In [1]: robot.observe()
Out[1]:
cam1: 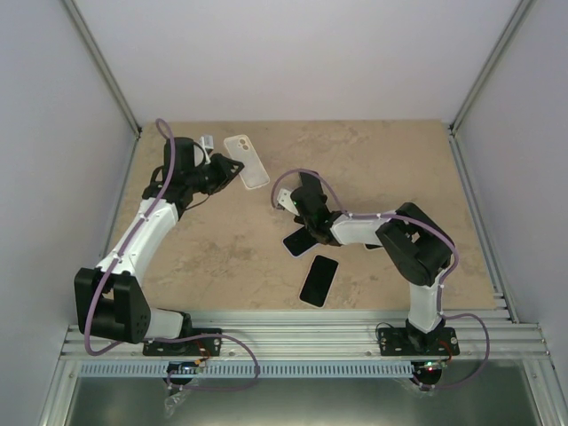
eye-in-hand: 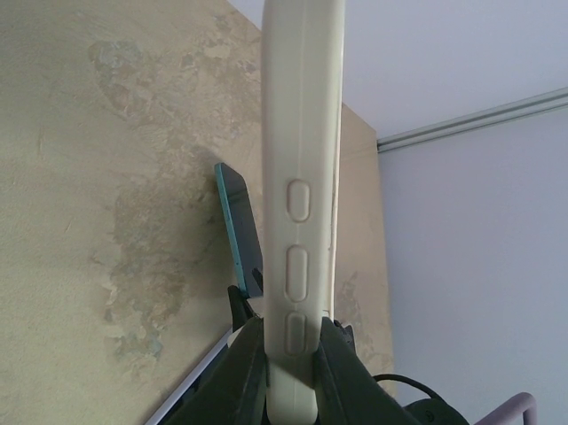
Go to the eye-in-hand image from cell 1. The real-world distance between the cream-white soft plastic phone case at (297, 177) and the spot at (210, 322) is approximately 338mm.
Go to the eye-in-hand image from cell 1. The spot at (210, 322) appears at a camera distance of 361mm.
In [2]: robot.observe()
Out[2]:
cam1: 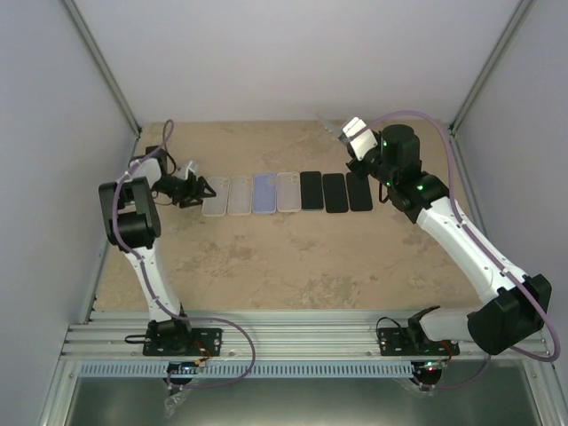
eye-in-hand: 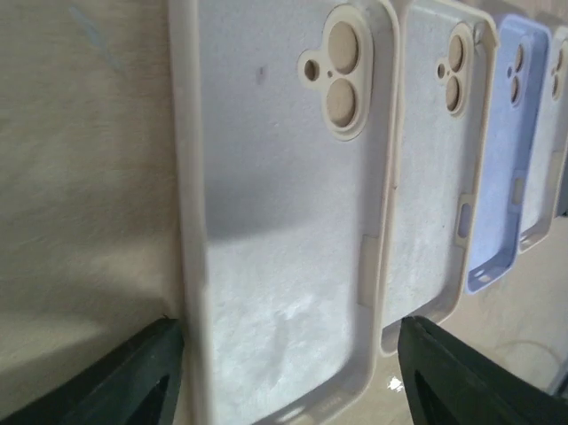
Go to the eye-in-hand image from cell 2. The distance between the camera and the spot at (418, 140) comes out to 154mm.
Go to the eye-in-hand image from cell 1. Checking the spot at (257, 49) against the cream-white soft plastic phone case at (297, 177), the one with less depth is the cream-white soft plastic phone case at (297, 177).
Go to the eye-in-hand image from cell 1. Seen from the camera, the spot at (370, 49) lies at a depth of 565mm.
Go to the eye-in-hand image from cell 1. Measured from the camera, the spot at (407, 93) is 692mm away.
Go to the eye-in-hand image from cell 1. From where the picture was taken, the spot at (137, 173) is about 320mm away.
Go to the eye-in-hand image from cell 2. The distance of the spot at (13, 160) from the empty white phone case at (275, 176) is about 66mm.
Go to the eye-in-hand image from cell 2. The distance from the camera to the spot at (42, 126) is 70mm.
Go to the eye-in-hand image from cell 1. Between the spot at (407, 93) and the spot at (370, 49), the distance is 167mm.
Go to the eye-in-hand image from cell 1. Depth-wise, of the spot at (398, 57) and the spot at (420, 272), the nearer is the spot at (398, 57).
